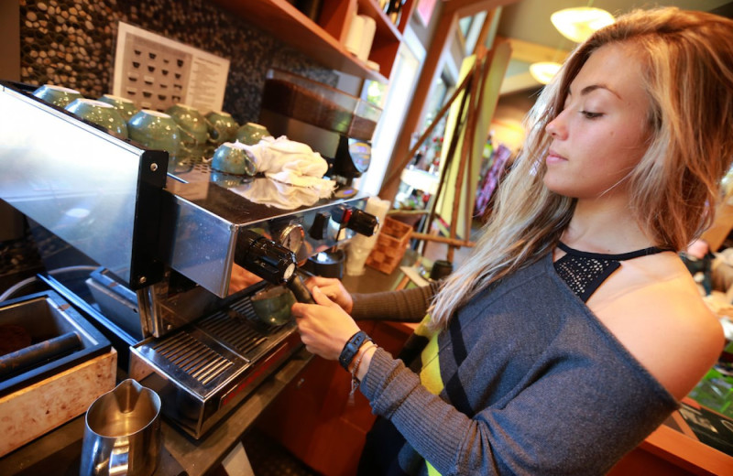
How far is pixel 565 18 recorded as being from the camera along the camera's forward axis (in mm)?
2660

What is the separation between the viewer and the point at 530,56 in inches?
227

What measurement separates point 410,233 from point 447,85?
15.6 ft

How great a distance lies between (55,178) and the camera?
56 cm

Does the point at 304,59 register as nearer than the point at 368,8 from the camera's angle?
No

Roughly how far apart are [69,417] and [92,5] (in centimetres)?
84

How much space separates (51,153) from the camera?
0.55 metres

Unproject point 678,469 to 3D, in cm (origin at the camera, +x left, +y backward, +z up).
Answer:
(-86, -94, -64)

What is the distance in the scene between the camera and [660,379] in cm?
42

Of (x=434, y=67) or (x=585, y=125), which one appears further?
(x=434, y=67)

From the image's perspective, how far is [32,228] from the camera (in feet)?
2.42

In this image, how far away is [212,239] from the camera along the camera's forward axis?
495mm

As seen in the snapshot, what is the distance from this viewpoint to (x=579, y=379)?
45 cm

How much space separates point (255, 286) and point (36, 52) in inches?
25.6

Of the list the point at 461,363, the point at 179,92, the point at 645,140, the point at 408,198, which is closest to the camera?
the point at 645,140

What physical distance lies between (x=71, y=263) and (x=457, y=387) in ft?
2.63

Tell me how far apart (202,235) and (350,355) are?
35cm

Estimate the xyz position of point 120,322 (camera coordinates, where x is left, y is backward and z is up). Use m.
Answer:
(0.46, -0.63, -0.16)

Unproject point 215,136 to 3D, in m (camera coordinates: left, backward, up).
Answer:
(0.43, -0.96, 0.29)

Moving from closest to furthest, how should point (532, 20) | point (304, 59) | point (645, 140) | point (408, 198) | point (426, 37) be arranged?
point (645, 140), point (304, 59), point (426, 37), point (408, 198), point (532, 20)

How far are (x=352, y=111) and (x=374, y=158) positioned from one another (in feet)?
6.23

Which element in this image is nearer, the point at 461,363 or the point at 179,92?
the point at 461,363

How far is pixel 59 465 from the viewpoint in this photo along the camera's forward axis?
1.64 feet
